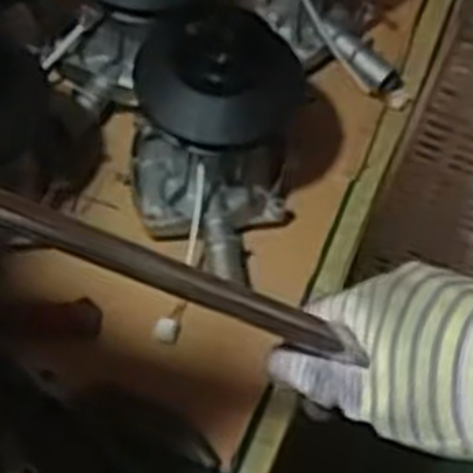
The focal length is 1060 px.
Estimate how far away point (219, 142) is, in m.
0.647
